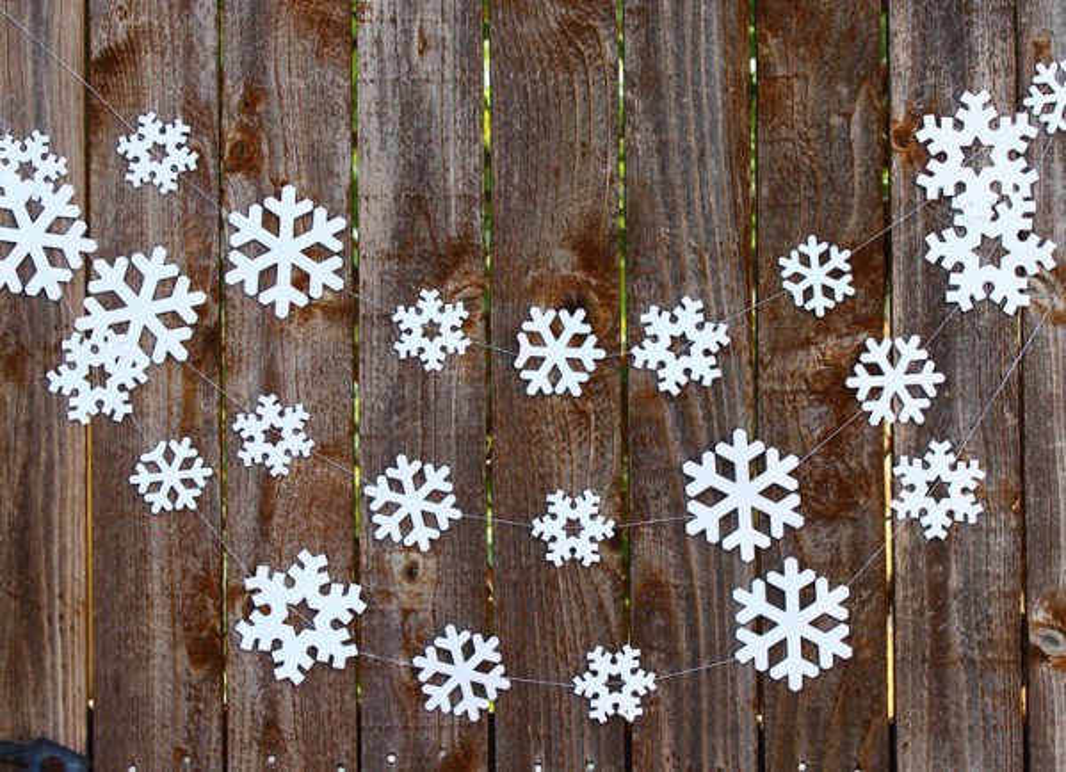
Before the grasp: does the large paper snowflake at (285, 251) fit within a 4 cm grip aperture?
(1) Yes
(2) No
(2) No
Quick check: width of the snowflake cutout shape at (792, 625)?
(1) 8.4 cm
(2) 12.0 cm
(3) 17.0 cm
(1) 8.4 cm
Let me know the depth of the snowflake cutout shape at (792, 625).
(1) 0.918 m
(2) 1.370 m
(2) 1.370 m
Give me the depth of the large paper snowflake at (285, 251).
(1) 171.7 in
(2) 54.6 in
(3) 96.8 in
(2) 54.6 in
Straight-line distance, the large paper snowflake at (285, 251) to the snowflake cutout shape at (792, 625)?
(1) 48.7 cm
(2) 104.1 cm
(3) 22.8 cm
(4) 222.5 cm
(1) 48.7 cm
